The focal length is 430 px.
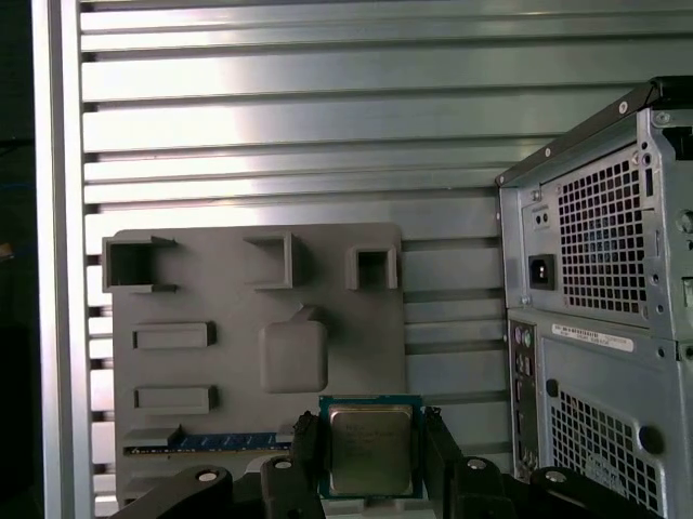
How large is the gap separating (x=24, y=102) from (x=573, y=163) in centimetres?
143.1

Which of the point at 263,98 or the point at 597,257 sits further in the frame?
the point at 263,98

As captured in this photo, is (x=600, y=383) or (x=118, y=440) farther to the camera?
(x=118, y=440)

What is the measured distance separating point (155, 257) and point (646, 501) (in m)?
0.325

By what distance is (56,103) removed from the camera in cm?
33.3

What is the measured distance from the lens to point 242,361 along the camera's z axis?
320mm

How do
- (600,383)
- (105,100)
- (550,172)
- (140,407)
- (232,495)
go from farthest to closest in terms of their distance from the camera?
(105,100), (140,407), (550,172), (600,383), (232,495)

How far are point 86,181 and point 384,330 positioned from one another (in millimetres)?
259

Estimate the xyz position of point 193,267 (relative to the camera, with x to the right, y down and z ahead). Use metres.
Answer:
(-0.116, 0.002, 0.322)

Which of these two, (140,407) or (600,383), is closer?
(600,383)

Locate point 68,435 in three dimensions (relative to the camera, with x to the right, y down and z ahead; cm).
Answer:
(-21.4, 13.1, 32.5)

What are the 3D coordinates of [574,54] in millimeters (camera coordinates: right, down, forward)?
(182, -168, 338)

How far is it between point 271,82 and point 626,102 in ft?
0.808

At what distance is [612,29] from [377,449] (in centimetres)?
37.7

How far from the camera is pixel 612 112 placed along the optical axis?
7.40 inches

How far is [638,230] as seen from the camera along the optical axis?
7.77 inches

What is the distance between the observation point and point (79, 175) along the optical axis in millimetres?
329

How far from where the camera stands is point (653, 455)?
6.82 inches

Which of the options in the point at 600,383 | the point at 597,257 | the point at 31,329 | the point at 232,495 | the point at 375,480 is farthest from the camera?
the point at 31,329

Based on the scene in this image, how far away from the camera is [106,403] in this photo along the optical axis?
0.324m

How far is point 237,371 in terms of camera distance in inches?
12.60

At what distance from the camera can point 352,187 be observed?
0.332 meters

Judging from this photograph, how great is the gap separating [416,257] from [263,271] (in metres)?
0.117
